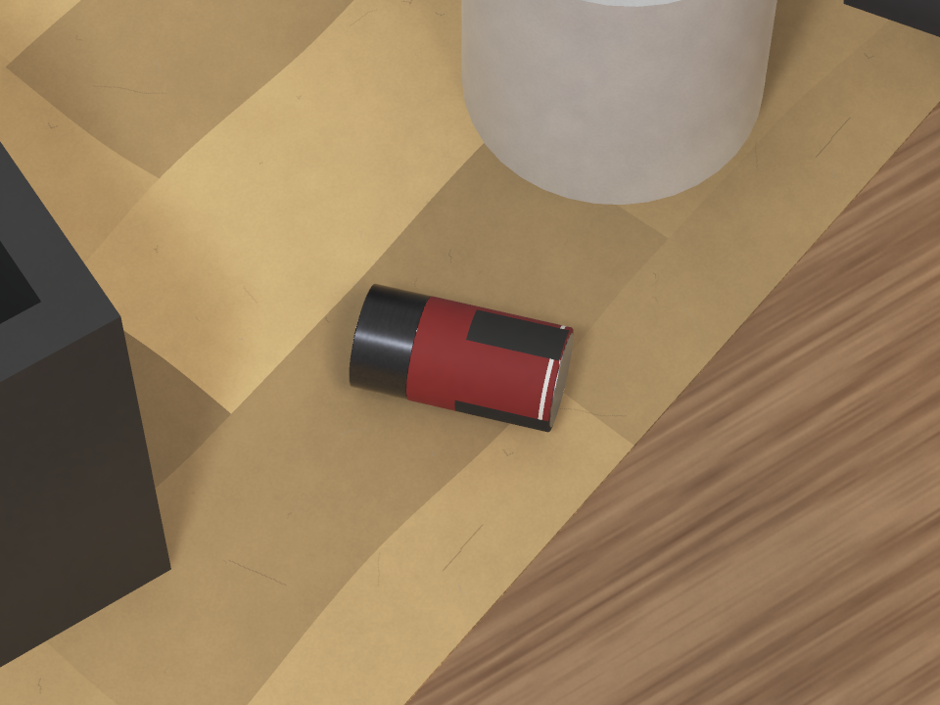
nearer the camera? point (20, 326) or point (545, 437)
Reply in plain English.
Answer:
Of point (20, 326) and point (545, 437), the camera is closer to point (20, 326).
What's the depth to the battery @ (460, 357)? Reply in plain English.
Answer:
The battery @ (460, 357) sits 0.723 metres from the camera.
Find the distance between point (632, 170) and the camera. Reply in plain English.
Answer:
The photo places point (632, 170) at a depth of 0.760 metres.
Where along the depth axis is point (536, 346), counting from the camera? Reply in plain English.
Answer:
The z-distance from the camera to point (536, 346) is 0.723 metres.
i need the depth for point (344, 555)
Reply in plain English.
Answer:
The distance from the camera to point (344, 555) is 0.725 metres.
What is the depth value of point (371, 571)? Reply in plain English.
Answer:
The z-distance from the camera to point (371, 571) is 0.723 metres.
